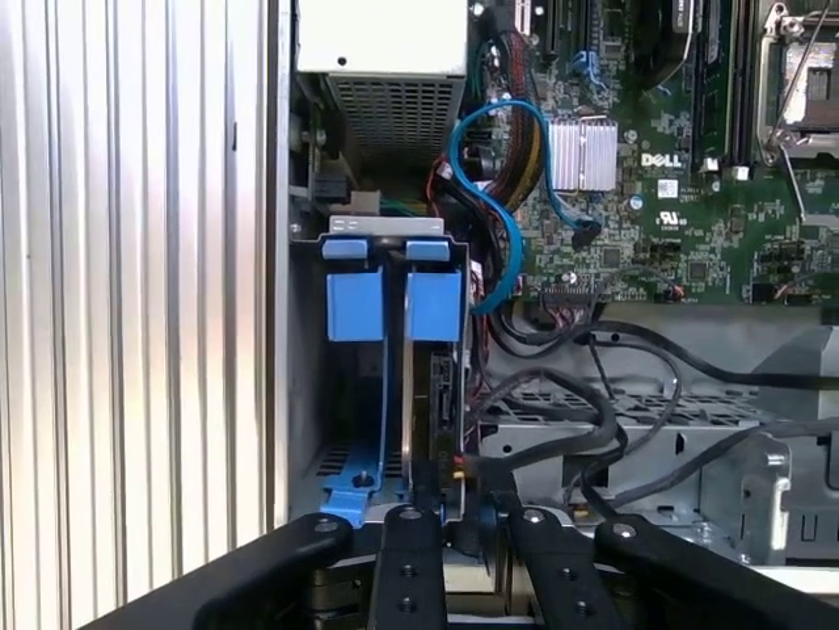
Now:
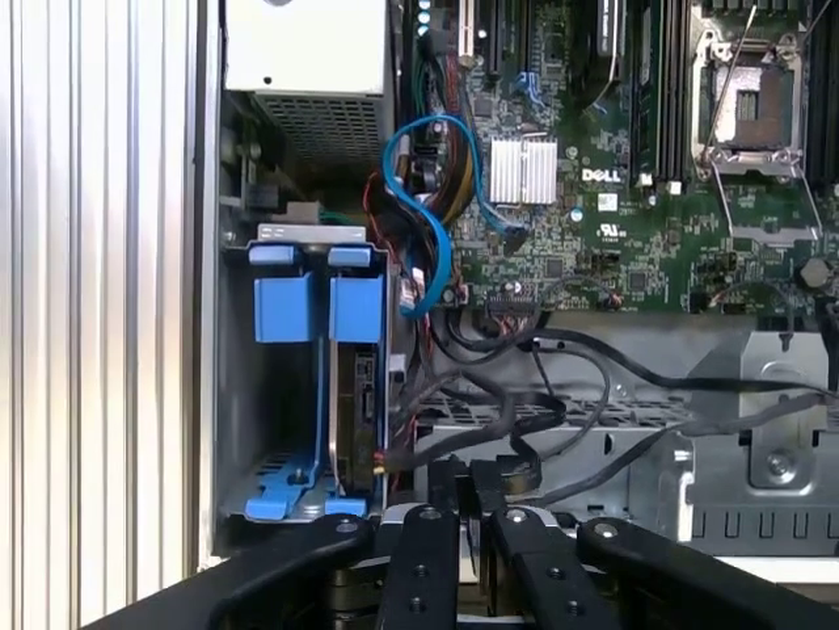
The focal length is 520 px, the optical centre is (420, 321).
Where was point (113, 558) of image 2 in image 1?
[157, 553]
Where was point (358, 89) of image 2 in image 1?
[439, 70]
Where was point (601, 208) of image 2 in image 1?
[660, 194]
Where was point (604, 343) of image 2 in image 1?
[662, 335]
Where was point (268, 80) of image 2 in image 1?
[342, 61]
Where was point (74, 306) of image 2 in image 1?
[113, 298]
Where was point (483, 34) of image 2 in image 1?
[540, 11]
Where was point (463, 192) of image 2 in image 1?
[526, 179]
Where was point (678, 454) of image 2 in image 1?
[771, 458]
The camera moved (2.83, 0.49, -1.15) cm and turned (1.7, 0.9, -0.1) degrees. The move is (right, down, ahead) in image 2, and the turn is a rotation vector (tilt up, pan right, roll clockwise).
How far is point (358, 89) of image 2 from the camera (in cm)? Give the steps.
Same point in image 1: (439, 70)
Lens distortion: small
With the camera's turn undone = (439, 70) rotated by (-1.7, -0.9, 0.1) degrees = (431, 89)
Disparity in x = 431 - 358 = 73 px
Pixels from centre = 431 - 420 = 11 px
Depth = (focal length * move right - pixels from centre * move ahead) / disparity = (520 * 2.83 - 11 * (-1.15)) / 73 = (1471.6 - (-12.65)) / 73 = 1484.25 / 73 = 20.3 cm
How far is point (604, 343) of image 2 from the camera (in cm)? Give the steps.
Same point in image 1: (662, 335)
Lens distortion: small
With the camera's turn undone = (662, 335) rotated by (-1.7, -0.9, 0.1) degrees = (652, 351)
Disparity in x = 652 - 604 = 48 px
Pixels from centre = 652 - 420 = 232 px
Depth = (focal length * move right - pixels from centre * move ahead) / disparity = (520 * 2.83 - 232 * (-1.15)) / 48 = (1471.6 - (-266.8)) / 48 = 1738.4 / 48 = 36.2 cm
